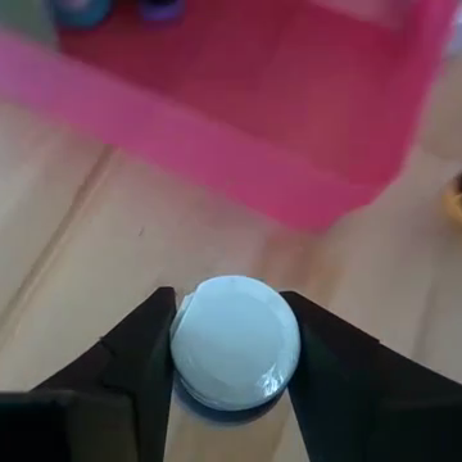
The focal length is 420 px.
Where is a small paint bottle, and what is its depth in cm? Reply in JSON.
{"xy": [235, 347], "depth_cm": 8.6}
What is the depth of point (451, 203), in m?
0.22
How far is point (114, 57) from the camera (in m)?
0.27
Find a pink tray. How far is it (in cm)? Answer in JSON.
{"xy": [288, 168], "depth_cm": 16.6}
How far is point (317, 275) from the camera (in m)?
0.21
